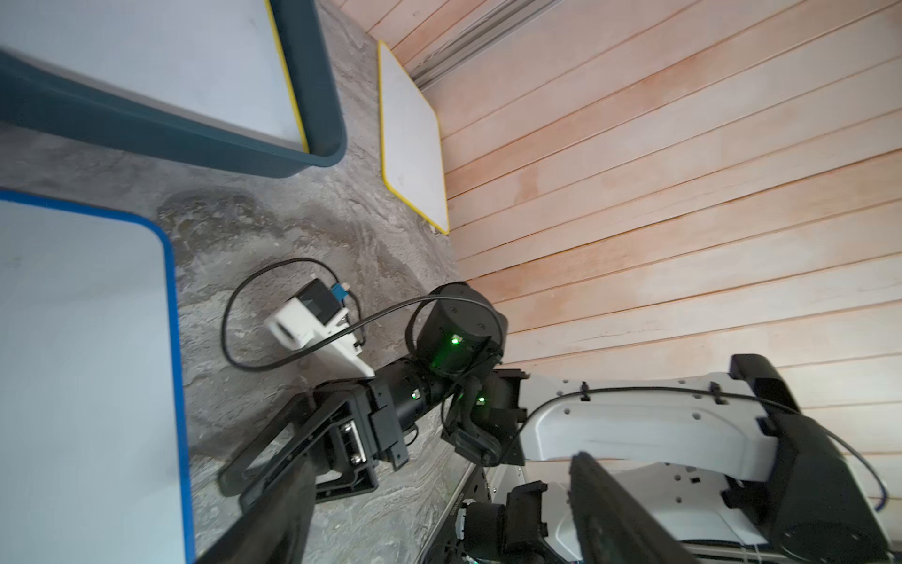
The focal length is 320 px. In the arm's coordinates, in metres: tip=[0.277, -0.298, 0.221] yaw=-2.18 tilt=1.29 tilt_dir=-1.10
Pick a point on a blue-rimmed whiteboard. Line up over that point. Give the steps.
Blue-rimmed whiteboard: pixel (95, 484)
Spot straight below the gripper: (144, 481)
Gap right in the picture ≈ -0.022 m
Gap up in the picture ≈ -0.002 m
Picture right, in the arm's axes = (cos(yaw), sin(yaw)) = (cos(-2.18), sin(-2.18)) = (-0.572, -0.820)
Picture up, in the arm's axes = (-sin(yaw), cos(yaw)) = (0.820, -0.572)
Move = gap right · picture right + gap up · picture up = -0.022 · (-0.572, -0.820) + (-0.002) · (0.820, -0.572) = (0.011, 0.019) m
New position = tip + move = (0.277, -0.298) + (0.011, 0.019) = (0.288, -0.279) m
Length of the move = √(0.011² + 0.019²) = 0.022 m
Lined up before moving (within 0.02 m)? 0.022 ≥ 0.02, so no
